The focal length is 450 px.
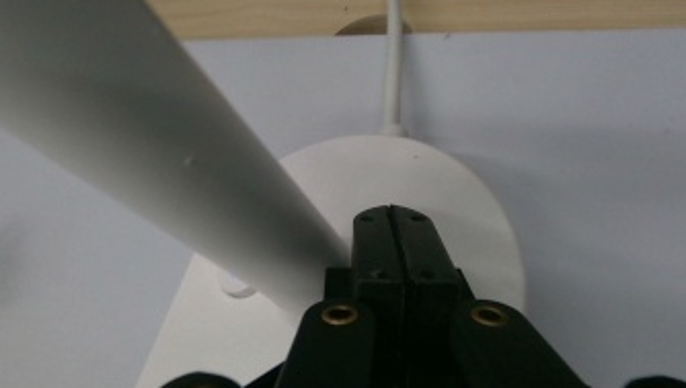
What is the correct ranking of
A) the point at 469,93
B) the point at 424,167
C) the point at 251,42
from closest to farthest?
the point at 424,167
the point at 469,93
the point at 251,42

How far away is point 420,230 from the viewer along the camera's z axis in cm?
8.9

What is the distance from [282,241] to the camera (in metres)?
0.08

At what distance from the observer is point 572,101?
6.09 inches

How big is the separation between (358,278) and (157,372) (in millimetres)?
85

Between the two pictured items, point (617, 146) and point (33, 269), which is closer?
point (617, 146)

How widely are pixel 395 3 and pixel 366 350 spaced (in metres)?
0.19

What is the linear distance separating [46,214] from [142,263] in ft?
0.28

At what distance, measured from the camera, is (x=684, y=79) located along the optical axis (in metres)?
0.14

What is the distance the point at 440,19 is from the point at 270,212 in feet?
0.60

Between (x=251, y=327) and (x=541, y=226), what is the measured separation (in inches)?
3.63

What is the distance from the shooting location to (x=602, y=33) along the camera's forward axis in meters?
0.16

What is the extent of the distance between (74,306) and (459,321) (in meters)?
0.19

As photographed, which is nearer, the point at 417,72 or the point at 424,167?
the point at 424,167

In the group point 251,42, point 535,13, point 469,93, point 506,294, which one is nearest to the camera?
point 506,294

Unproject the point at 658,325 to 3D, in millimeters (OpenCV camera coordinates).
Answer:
(82, 34, 115)

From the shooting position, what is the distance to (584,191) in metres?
0.14

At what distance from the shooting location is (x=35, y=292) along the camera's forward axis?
20.6 cm

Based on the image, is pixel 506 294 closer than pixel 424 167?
Yes

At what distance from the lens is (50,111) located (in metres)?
0.05

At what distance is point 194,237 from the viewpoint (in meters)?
0.07

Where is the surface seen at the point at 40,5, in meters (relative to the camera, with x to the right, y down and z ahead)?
(-0.029, -0.018, 0.042)

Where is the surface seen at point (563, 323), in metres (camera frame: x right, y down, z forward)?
(0.062, 0.036, 0.123)
